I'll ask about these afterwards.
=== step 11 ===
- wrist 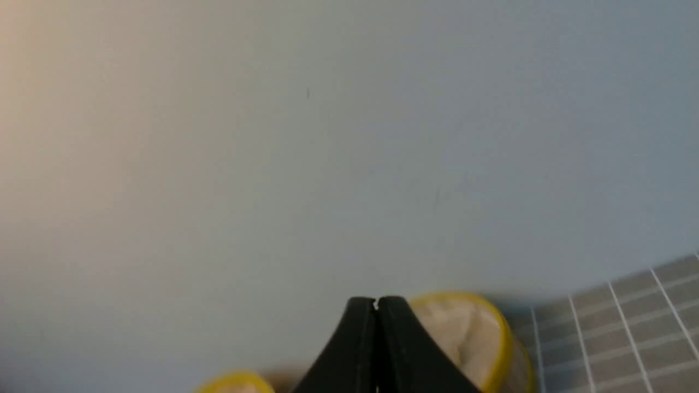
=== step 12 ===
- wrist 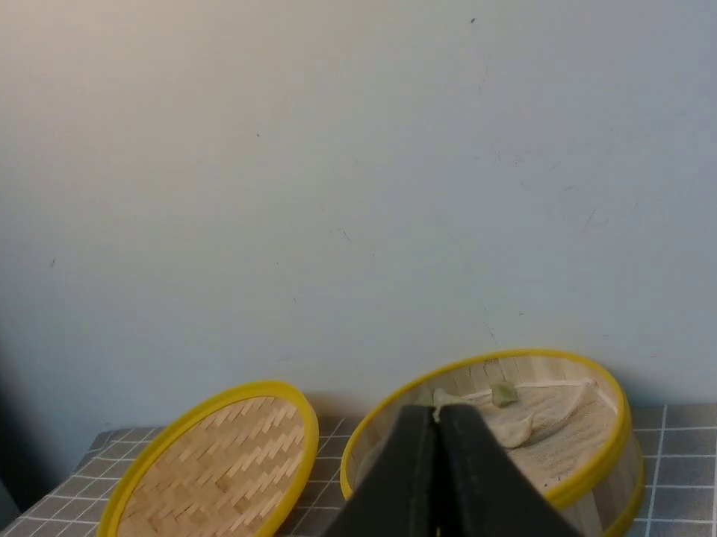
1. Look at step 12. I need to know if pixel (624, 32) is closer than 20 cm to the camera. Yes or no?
no
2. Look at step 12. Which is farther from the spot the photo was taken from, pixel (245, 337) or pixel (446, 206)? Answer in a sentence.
Pixel (245, 337), it's more distant.
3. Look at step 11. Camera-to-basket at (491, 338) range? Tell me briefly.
Roughly 54.3 cm from the viewpoint.
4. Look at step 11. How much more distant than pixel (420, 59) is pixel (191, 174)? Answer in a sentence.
Pixel (191, 174) is farther by 12.1 cm.
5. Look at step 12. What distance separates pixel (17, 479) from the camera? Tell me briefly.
Around 133.6 cm.
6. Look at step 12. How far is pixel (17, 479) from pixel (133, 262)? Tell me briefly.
roughly 69.2 cm
